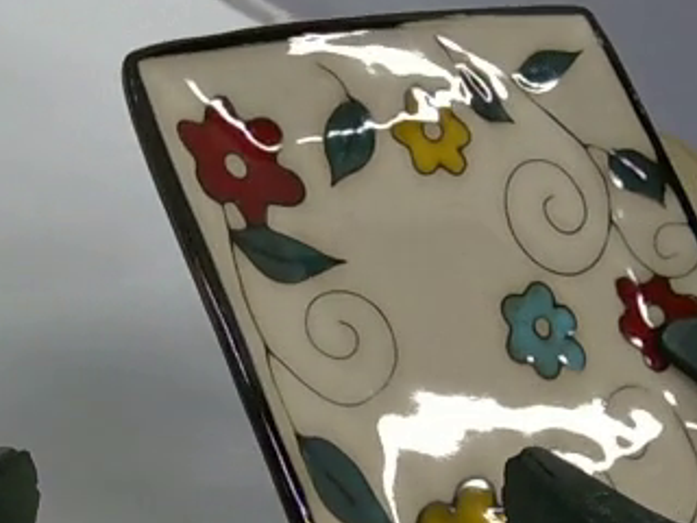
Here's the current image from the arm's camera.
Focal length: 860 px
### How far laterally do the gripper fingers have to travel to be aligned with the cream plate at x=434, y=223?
Taken left-right from the claw, the cream plate is located 4.8 cm right.

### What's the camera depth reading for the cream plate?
The cream plate lies at roughly 27.2 cm from the camera.

